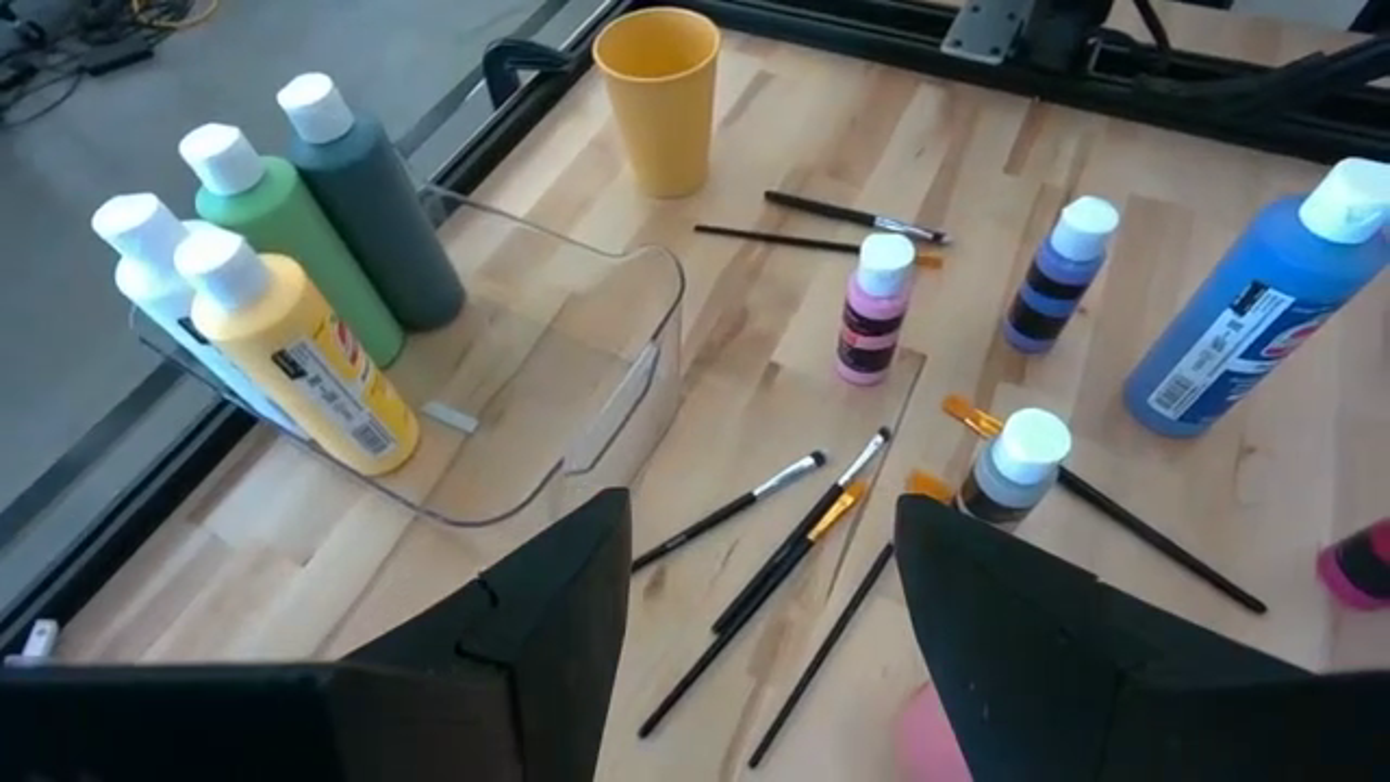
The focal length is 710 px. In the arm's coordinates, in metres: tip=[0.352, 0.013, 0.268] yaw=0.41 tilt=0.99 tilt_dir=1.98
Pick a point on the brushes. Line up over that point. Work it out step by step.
Brushes: at (789, 557)
Where the gripper would land: below the image
Gap right in the image ≈ 0.035 m
Gap up in the image ≈ 0.103 m
Image right, in the arm's axes = (cos(yaw), sin(yaw)) = (cos(0.41), sin(0.41)) = (0.917, 0.399)
Image up, in the arm's axes = (-sin(yaw), cos(yaw)) = (-0.399, 0.917)
Move = gap right × image right + gap up × image up = 0.035 × (0.917, 0.399) + 0.103 × (-0.399, 0.917) = (-0.009, 0.108) m
Target = tip + move = (0.352, 0.013) + (-0.009, 0.108) = (0.343, 0.121) m
Distance to move = √((-0.009)² + 0.108²) = 0.108 m
Lined up before the move (within 0.02 m)? 0.108 ≥ 0.02, so no
